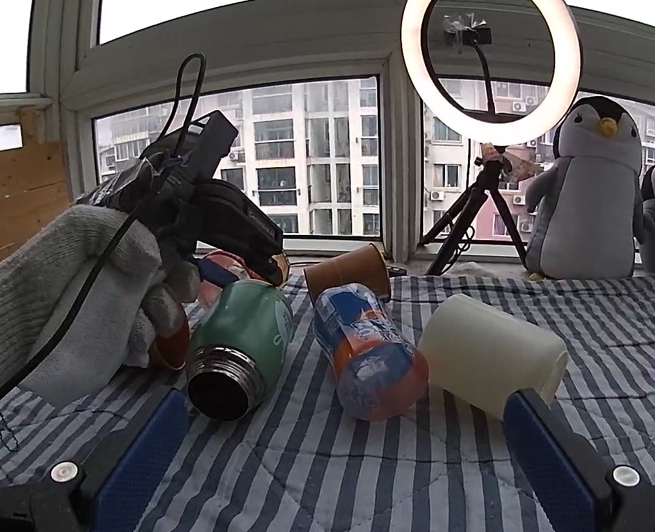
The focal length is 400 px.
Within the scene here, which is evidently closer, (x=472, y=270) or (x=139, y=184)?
(x=139, y=184)

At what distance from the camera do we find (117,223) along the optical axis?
0.20m

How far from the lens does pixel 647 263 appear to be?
485 mm

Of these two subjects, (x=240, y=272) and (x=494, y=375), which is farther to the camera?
(x=240, y=272)

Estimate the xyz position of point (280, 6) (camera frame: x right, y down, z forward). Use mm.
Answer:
(-82, -429, 549)

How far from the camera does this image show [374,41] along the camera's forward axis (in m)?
0.54

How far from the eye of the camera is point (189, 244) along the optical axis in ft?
0.82

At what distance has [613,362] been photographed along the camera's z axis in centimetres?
29.4

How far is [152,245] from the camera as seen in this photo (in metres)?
0.20

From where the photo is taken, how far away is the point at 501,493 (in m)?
0.19

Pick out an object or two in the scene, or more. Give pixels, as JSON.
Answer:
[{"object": "lit ring light", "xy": [489, 38]}]

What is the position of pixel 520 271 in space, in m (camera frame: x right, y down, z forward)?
(0.309, 0.007, 0.584)

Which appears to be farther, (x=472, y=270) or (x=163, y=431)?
(x=472, y=270)

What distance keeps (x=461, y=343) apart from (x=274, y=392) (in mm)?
152

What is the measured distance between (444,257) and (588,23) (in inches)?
18.11

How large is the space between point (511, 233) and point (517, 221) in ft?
0.14

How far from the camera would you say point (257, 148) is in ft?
2.31

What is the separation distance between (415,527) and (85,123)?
93.7cm
